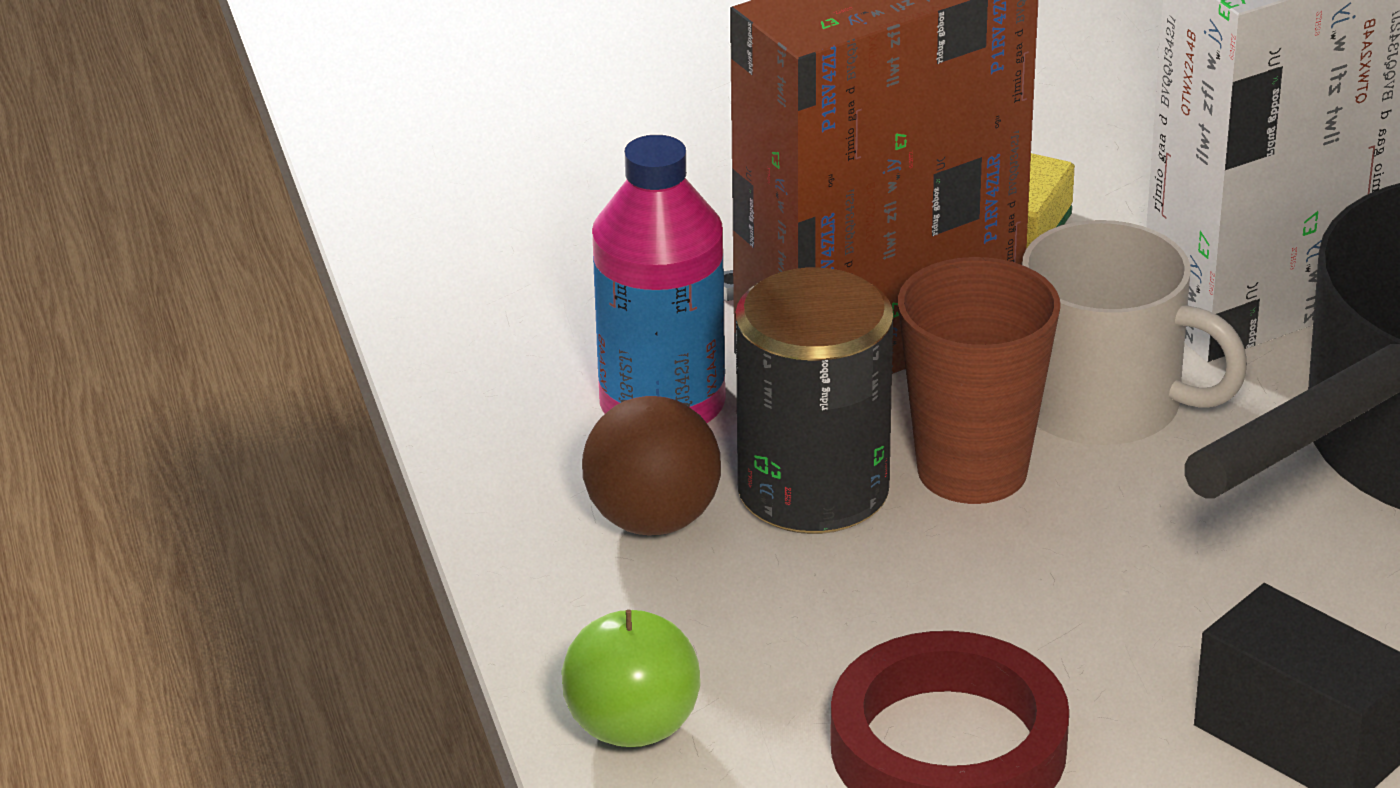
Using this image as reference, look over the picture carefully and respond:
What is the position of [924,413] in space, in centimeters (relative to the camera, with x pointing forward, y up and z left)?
(159.7, -0.9, -10.8)

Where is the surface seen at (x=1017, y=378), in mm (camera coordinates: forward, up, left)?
(1570, 7, -150)

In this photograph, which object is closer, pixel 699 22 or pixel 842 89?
pixel 842 89

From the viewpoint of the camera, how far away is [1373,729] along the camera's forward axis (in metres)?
1.423

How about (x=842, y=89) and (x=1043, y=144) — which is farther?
(x=1043, y=144)

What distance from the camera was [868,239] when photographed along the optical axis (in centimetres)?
165.0

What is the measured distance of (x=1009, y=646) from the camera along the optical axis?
4.908 ft

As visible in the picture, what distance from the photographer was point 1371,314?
1.707m

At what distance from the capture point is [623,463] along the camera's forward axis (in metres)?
1.563

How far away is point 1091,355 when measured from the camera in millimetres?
1627

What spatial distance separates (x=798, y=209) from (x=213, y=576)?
4.165 ft

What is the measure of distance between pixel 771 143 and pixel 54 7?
2102mm

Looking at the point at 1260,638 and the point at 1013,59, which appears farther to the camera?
the point at 1013,59

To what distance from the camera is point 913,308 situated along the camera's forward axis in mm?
1604

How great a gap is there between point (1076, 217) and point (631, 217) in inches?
12.64

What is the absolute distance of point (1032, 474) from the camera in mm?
1639

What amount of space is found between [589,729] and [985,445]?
0.257m
